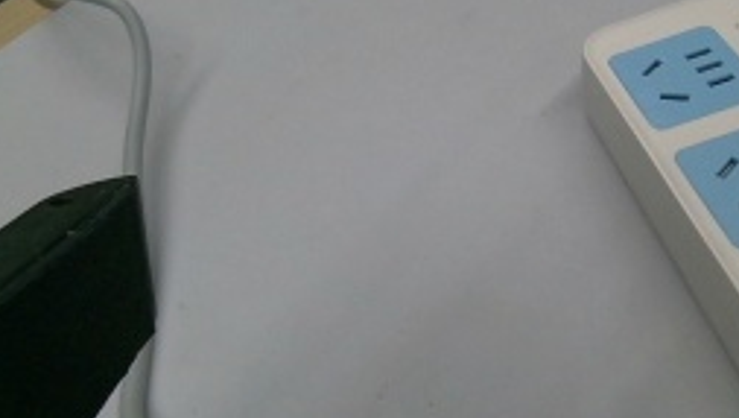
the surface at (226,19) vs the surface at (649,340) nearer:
the surface at (649,340)
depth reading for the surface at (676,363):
16 cm
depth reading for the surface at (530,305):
19 cm
